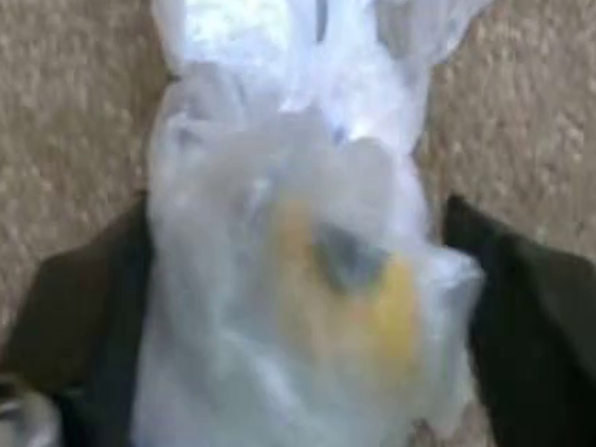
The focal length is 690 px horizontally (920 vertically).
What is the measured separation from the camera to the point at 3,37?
0.203m

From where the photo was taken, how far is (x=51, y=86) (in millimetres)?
201

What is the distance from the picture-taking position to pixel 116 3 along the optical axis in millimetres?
207

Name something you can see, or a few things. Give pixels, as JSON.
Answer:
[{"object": "crumpled clear plastic wad", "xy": [300, 313]}]

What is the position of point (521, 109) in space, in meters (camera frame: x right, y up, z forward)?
(0.063, 0.024, 0.201)

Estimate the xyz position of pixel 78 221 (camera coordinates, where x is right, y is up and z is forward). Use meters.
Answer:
(-0.063, 0.000, 0.193)

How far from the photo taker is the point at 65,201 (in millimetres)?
195

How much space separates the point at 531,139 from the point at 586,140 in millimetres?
15

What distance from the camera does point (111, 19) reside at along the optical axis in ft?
0.676

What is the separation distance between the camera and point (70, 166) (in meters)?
0.197

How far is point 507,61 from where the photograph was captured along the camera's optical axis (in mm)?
204

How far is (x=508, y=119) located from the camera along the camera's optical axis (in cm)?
20.0
